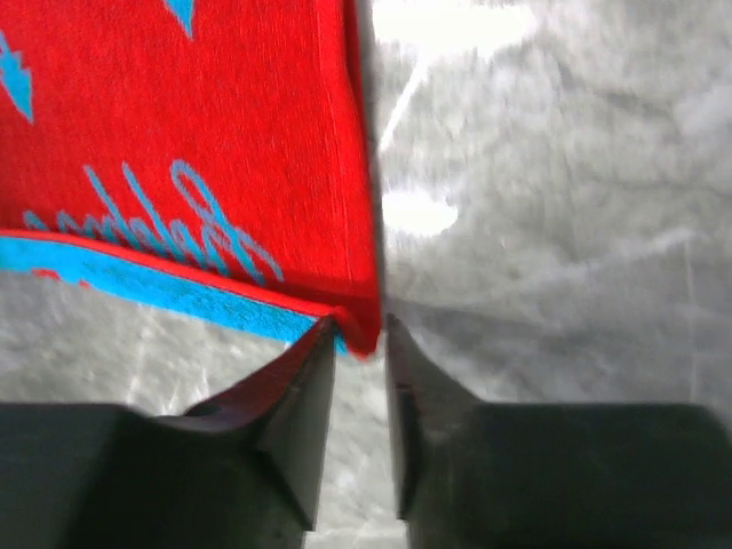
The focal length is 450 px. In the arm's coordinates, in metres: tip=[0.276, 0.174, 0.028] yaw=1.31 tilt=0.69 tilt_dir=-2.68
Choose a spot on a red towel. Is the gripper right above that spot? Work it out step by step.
Red towel: pixel (187, 134)
Spot straight below the gripper: (377, 312)
Gap right in the image ≈ -0.081 m
Gap up in the image ≈ 0.058 m
Image right, in the arm's axes = (cos(yaw), sin(yaw)) = (cos(1.31), sin(1.31)) = (0.258, 0.966)
Image up, in the arm's axes = (-sin(yaw), cos(yaw)) = (-0.966, 0.258)
Move = gap right * image right + gap up * image up = -0.081 * (0.258, 0.966) + 0.058 * (-0.966, 0.258) = (-0.077, -0.063) m
Target = tip + move = (0.276, 0.174) + (-0.077, -0.063) = (0.199, 0.111) m
Length of the move = sqrt((-0.077)^2 + (-0.063)^2) = 0.099 m
Lined up (within 0.02 m)? 0.099 >= 0.02, so no
